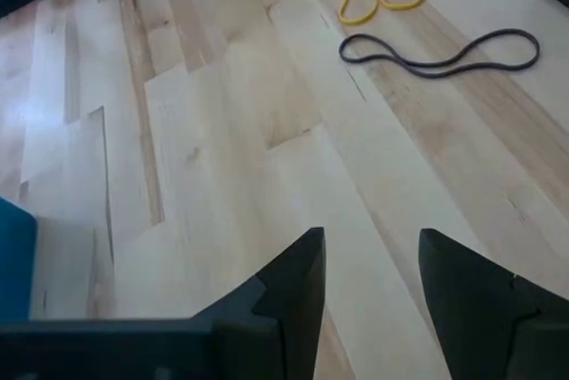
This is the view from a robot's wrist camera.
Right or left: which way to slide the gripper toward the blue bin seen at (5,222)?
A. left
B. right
A
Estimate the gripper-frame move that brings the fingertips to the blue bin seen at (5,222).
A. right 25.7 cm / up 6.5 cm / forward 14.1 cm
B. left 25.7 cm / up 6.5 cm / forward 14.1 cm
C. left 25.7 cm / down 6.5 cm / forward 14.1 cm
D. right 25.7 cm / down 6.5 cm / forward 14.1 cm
C
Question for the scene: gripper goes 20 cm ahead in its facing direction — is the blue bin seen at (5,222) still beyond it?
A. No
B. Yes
A
